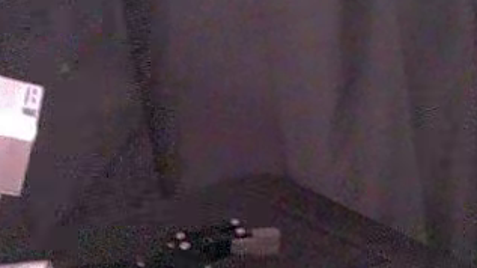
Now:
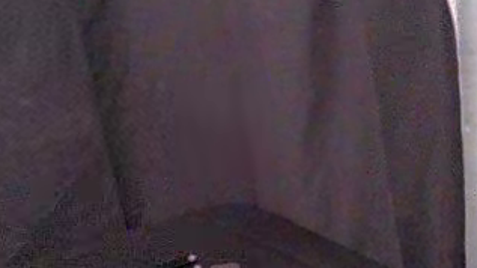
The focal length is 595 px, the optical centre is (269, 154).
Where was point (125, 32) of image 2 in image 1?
[164, 8]
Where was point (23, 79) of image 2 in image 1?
[68, 52]
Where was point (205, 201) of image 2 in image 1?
[236, 172]
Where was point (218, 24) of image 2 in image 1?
[254, 2]
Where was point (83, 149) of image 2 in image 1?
[123, 120]
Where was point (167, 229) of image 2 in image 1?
[201, 198]
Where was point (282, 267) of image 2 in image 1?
[311, 236]
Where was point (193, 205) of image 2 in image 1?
[225, 176]
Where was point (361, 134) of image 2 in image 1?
[389, 111]
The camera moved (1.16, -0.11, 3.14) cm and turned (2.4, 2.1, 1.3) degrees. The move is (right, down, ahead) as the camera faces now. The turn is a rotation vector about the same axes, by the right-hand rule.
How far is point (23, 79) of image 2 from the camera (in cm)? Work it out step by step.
Match in image 1: (68, 52)
Lens distortion: small
With the camera's turn undone = (68, 52) rotated by (-2.4, -2.1, -1.3) degrees = (43, 81)
Shift in x = 43 − 23 = 20 px
Pixels from centre = 43 − 269 = -226 px
Depth = (focal length × move right − pixels from centre × move ahead) ÷ shift = (595 × 1.16 − (-226) × 3.14) ÷ 20 = (690.2 − (-709.64)) ÷ 20 = 1399.84 ÷ 20 = 70.0 cm
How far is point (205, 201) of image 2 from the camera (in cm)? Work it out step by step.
Match in image 1: (236, 172)
Lens distortion: small
With the camera's turn undone = (236, 172) rotated by (-2.4, -2.1, -1.3) degrees = (215, 198)
Shift in x = 215 − 205 = 10 px
Pixels from centre = 215 − 269 = -54 px
Depth = (focal length × move right − pixels from centre × move ahead) ÷ shift = (595 × 1.16 − (-54) × 3.14) ÷ 10 = (690.2 − (-169.56)) ÷ 10 = 859.76 ÷ 10 = 86.0 cm
